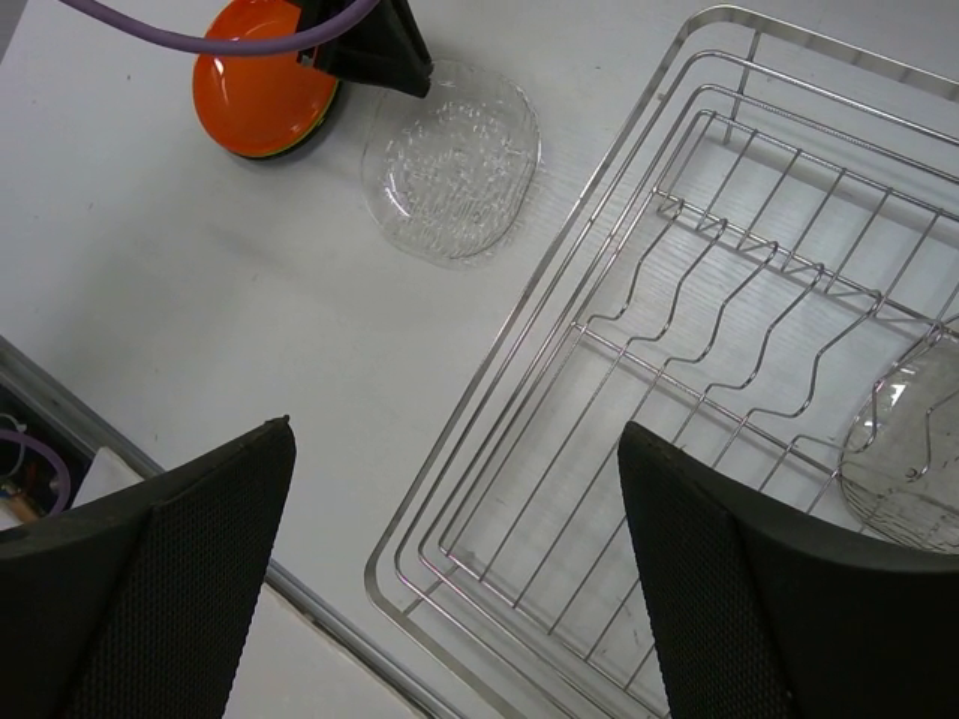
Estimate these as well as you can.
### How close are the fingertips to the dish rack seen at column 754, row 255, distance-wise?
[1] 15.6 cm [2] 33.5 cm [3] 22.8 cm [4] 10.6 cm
2

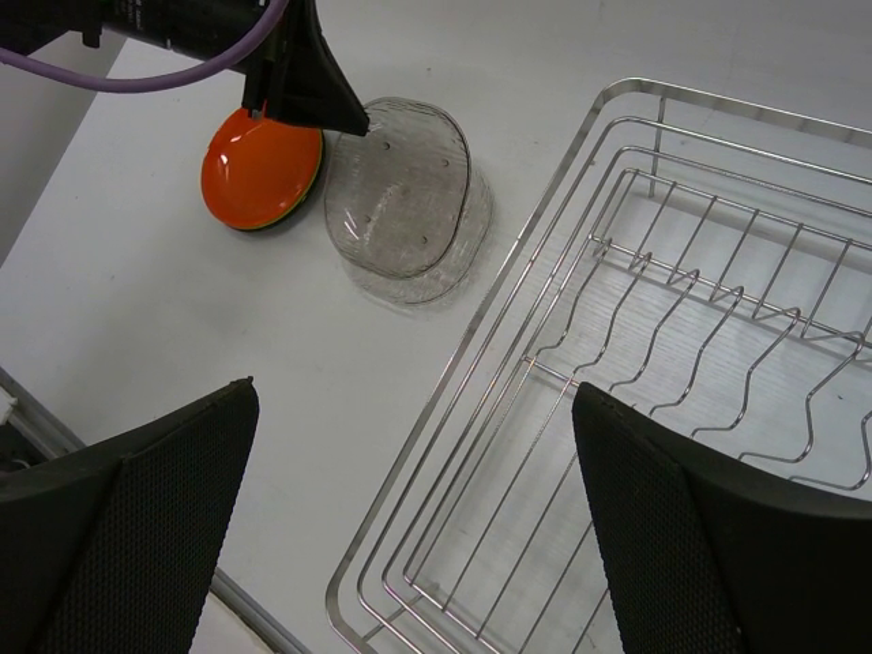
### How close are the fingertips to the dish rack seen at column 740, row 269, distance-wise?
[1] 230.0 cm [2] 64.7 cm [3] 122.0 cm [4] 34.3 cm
4

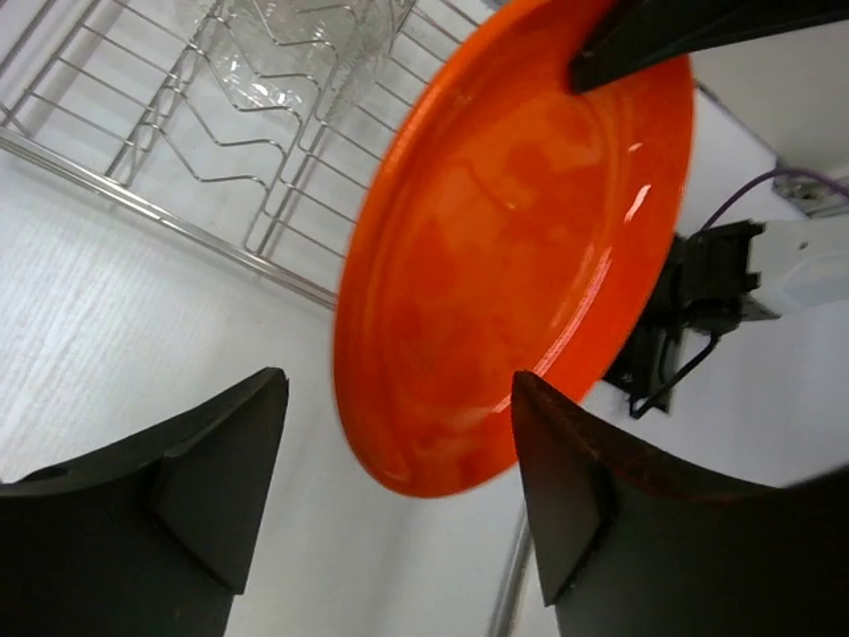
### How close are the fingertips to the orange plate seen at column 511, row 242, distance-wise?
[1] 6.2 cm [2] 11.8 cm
1

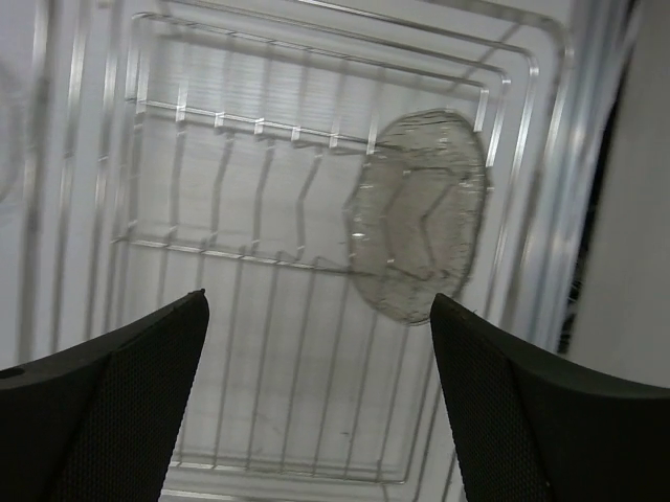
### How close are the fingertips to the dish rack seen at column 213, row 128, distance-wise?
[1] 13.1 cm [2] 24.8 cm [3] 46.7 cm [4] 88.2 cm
2

